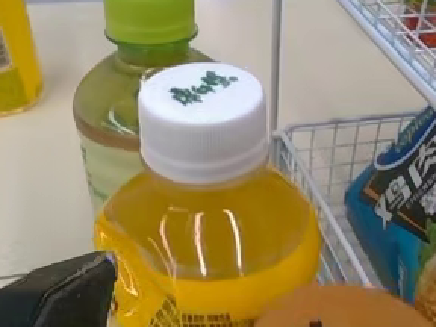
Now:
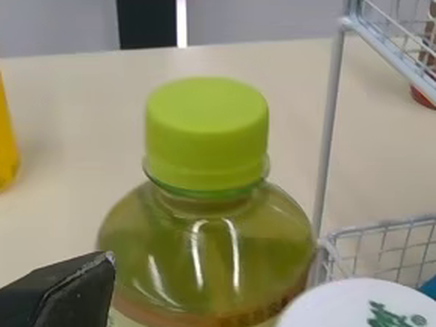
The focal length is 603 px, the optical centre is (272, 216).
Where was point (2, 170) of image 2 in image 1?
[28, 89]
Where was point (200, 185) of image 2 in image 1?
[142, 38]
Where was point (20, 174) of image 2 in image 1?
[43, 95]
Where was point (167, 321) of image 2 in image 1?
[122, 141]
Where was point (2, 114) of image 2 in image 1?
[27, 40]
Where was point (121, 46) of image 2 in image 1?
out of view
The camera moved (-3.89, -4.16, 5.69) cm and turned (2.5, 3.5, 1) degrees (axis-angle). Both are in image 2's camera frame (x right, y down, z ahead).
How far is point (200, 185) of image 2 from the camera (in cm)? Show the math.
In image 1: (142, 38)
Lens distortion: small
With the camera's turn undone = (142, 38) rotated by (-2.5, -3.5, -1) degrees = (102, 66)
Disparity in y = 66 − 185 = -119 px
Pixels from centre = 66 − 216 = -150 px
Depth = (focal length × move down − pixels from centre × move ahead) / disparity = (603 × (-4.16) − (-150) × 5.69) / (-119) = (-2508.48 − (-853.5)) / (-119) = -1654.98 / (-119) = 13.9 cm
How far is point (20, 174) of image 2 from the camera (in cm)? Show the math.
In image 1: (43, 95)
Lens distortion: small
With the camera's turn undone = (43, 95) rotated by (-2.5, -3.5, -1) degrees = (0, 124)
Disparity in y = 124 − 174 = -50 px
Pixels from centre = 124 − 216 = -92 px
Depth = (focal length × move down − pixels from centre × move ahead) / disparity = (603 × (-4.16) − (-92) × 5.69) / (-50) = (-2508.48 − (-523.48)) / (-50) = -1985 / (-50) = 39.7 cm
